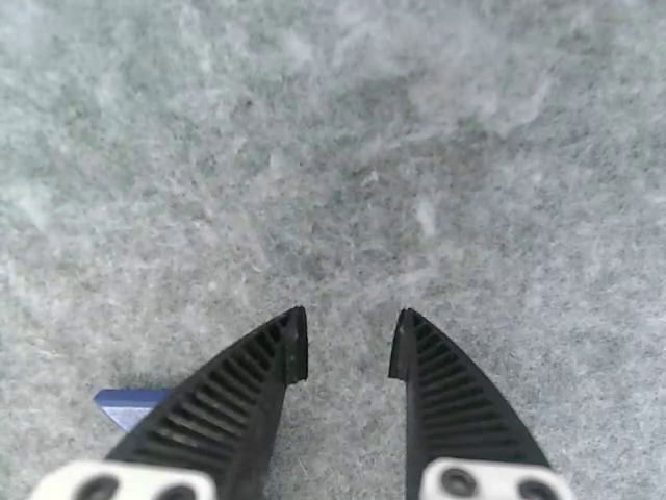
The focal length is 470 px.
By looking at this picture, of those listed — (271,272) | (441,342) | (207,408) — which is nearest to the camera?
(207,408)

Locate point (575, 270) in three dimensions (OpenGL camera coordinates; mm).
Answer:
(67, -6, -137)

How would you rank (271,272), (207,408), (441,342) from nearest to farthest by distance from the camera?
(207,408)
(441,342)
(271,272)

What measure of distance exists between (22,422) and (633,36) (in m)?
0.205

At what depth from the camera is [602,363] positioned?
14.3 centimetres

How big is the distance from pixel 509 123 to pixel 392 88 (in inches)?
1.30

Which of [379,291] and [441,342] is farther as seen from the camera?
[379,291]

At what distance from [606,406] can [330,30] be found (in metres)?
0.137

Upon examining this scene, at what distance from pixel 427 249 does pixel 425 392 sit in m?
0.047

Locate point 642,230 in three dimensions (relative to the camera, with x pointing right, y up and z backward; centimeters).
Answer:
(8.5, 0.6, -13.5)

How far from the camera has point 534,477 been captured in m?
0.076

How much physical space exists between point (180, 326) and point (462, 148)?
0.094 m

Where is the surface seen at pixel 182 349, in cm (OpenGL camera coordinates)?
(-4.7, -2.9, -13.8)

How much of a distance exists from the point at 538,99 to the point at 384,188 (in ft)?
0.154

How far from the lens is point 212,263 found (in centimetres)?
13.3

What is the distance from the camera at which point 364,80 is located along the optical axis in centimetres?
12.3

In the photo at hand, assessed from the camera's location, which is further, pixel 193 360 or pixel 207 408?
pixel 193 360

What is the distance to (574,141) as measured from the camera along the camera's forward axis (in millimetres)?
129

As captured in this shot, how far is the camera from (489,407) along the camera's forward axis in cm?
9.3

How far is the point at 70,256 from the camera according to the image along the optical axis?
0.131 m

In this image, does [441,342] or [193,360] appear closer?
[441,342]

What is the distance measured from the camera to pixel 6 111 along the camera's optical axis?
0.401ft

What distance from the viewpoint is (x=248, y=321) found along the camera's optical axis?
13.7 centimetres
